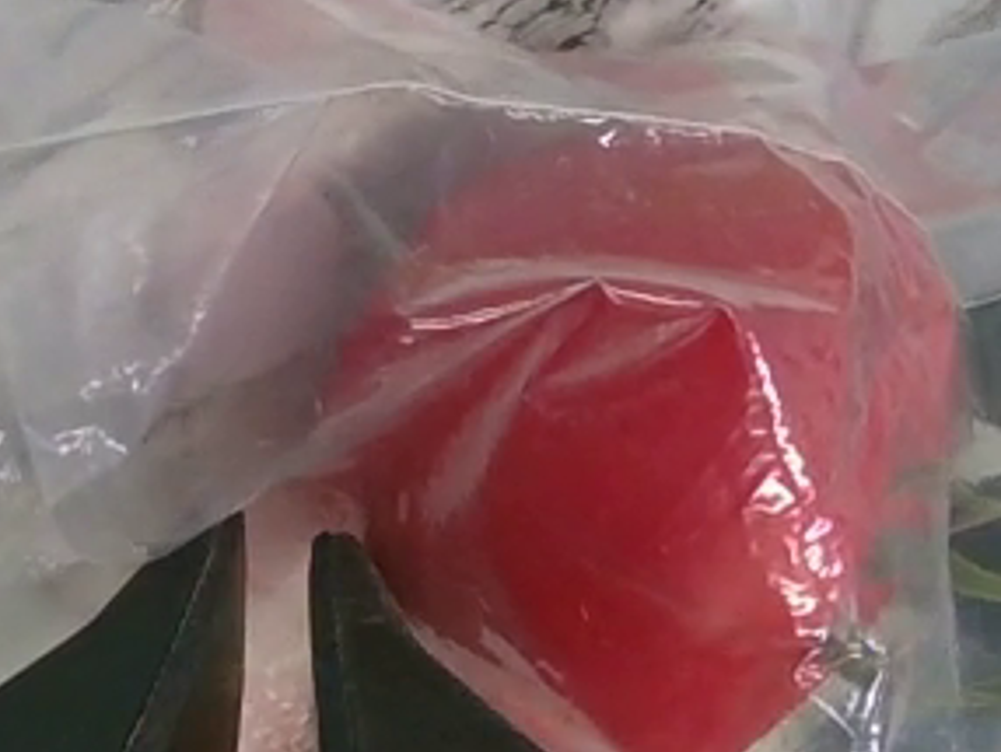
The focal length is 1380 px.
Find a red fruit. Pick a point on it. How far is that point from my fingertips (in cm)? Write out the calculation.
Where the fingertips would meet: at (265, 564), depth ≈ 14.9 cm
Red fruit: at (652, 365), depth ≈ 13.8 cm
Ahead = object depth - fingertip depth = 13.8 - 14.9 = -1.1 cm
Right of the fingertips ≈ 3.9 cm
Down from the fingertips ≈ -2.1 cm
Distance = √(ahead² + right² + down²) = √((-1.1)² + 3.9² + (-2.1)²) = 4.6 cm
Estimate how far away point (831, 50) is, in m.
0.222
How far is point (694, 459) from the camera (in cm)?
13.6
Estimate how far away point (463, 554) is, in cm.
14.6
